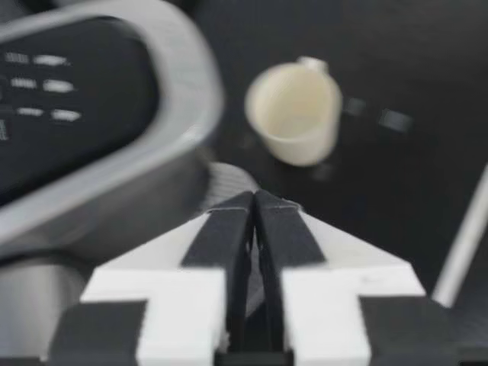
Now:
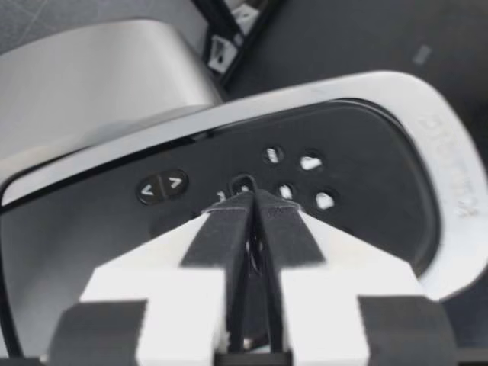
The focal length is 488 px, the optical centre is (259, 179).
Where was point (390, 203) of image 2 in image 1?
[122, 84]
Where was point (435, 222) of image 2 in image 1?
[162, 95]
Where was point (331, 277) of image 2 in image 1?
on the gripper
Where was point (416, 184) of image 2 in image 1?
[146, 67]
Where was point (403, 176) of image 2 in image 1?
[135, 63]
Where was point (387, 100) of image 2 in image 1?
[128, 13]
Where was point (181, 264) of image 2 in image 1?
on the gripper
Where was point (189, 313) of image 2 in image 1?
on the gripper
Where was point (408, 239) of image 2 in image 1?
[136, 108]
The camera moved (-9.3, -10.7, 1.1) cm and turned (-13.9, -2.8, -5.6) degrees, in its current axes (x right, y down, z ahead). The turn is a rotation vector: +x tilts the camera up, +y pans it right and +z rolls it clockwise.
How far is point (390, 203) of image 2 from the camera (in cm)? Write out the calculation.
In image 1: (122, 84)
Lens distortion: small
With the camera's turn undone = (122, 84) rotated by (13.9, 2.8, 5.6) degrees = (154, -59)
Disparity in y = -59 - 203 = -262 px
Pixels from centre = -59 - 179 = -238 px
Depth = (focal length * move down - pixels from centre * move ahead) / disparity = (488 * (-10.7) - (-238) * 1.1) / (-262) = (-5221.6 - (-261.8)) / (-262) = -4959.8 / (-262) = 18.9 cm
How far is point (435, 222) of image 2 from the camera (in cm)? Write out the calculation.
In image 1: (162, 95)
Lens distortion: small
With the camera's turn undone = (162, 95) rotated by (13.9, 2.8, 5.6) degrees = (195, -42)
Disparity in y = -42 - 222 = -264 px
Pixels from centre = -42 - 179 = -221 px
Depth = (focal length * move down - pixels from centre * move ahead) / disparity = (488 * (-10.7) - (-221) * 1.1) / (-264) = (-5221.6 - (-243.1)) / (-264) = -4978.5 / (-264) = 18.9 cm
